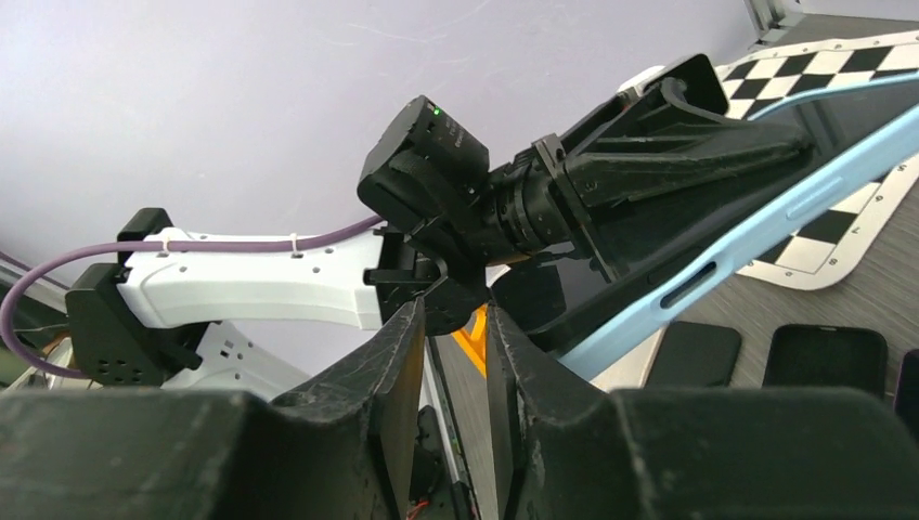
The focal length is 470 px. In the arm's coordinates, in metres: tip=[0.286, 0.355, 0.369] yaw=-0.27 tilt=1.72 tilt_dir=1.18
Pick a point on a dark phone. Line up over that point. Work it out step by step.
Dark phone: at (822, 356)
Where the gripper would land: below the picture
Offset right in the picture ≈ 0.112 m
Offset up in the picture ≈ 0.140 m
Picture right, in the arm's axes = (cos(yaw), sin(yaw)) = (cos(-0.27), sin(-0.27)) = (0.964, -0.267)
Picture up, in the arm's axes = (-sin(yaw), cos(yaw)) = (0.267, 0.964)
Move = offset right × picture right + offset up × picture up = 0.112 × (0.964, -0.267) + 0.140 × (0.267, 0.964) = (0.145, 0.105) m
Goal = tip + move = (0.286, 0.355) + (0.145, 0.105) = (0.431, 0.460) m
Distance to move = √(0.145² + 0.105²) = 0.179 m
Lined up before the move (within 0.02 m)? 0.179 ≥ 0.02, so no
